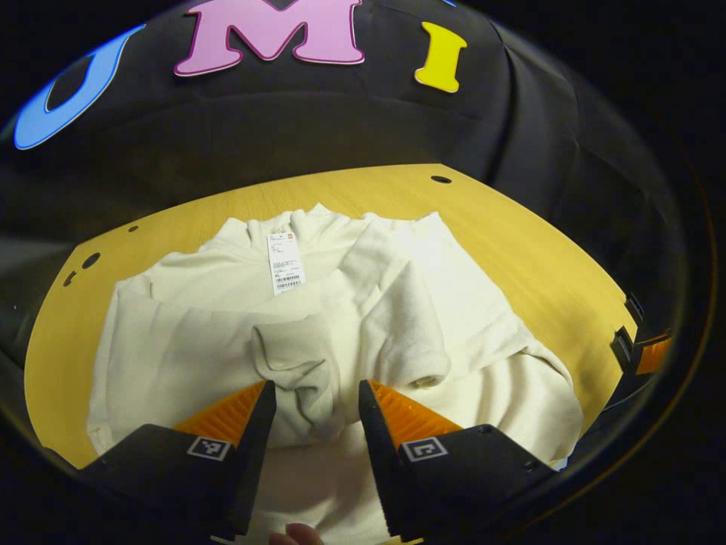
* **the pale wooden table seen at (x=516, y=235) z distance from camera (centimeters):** 40.6
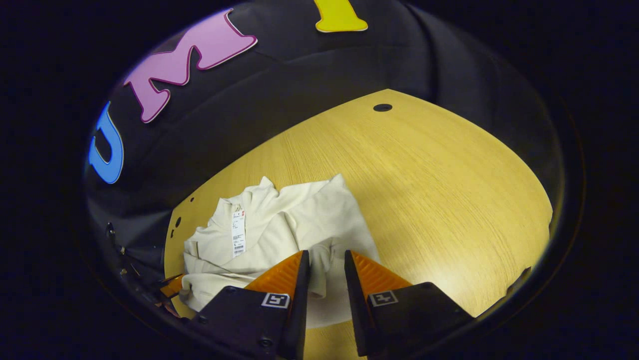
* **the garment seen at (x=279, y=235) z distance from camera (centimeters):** 22.2
